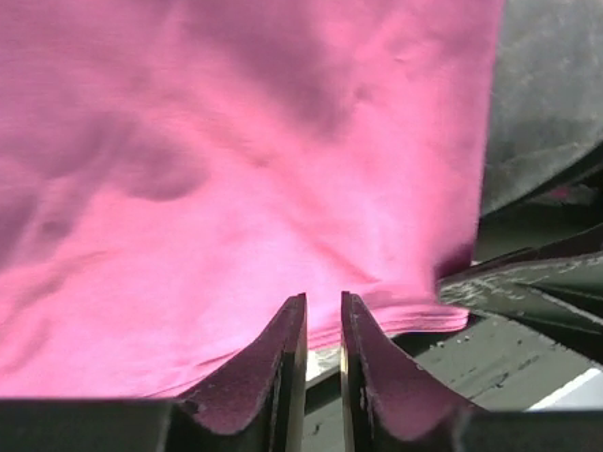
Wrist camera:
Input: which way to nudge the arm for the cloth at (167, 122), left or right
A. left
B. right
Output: A. left
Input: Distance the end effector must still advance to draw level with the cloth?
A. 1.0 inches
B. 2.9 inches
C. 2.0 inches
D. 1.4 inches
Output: C. 2.0 inches
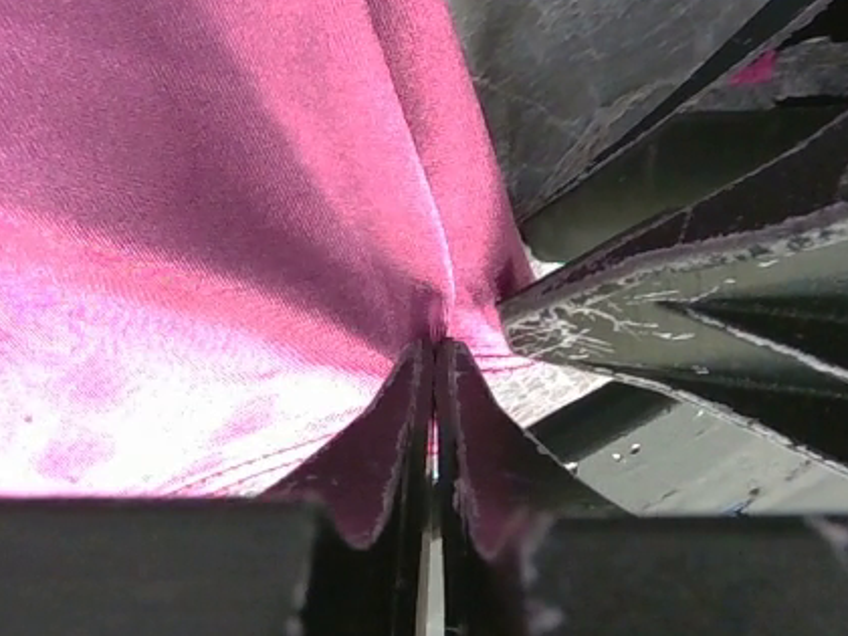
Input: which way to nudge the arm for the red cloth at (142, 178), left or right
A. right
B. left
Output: B. left
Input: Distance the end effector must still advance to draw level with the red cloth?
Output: 0.4 inches
